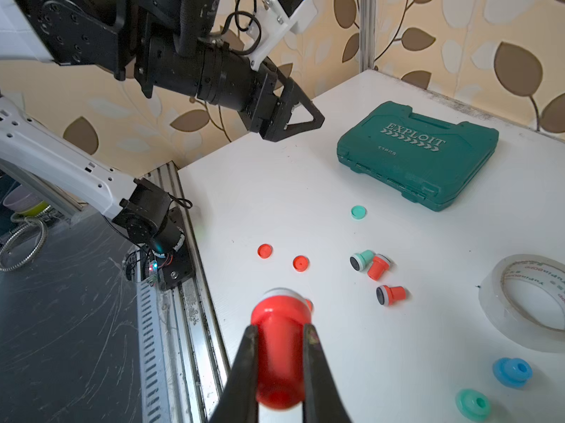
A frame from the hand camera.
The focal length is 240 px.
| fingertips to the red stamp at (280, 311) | 11 mm |
